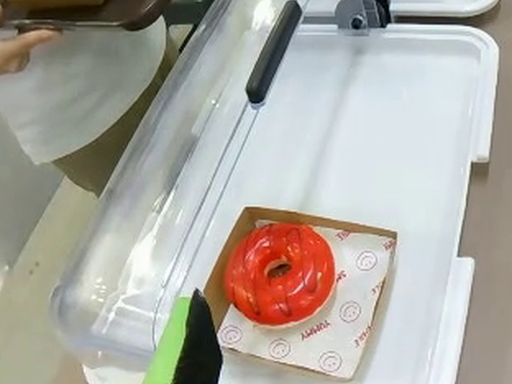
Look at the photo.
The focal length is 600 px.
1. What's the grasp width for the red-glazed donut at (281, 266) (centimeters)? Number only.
8.9
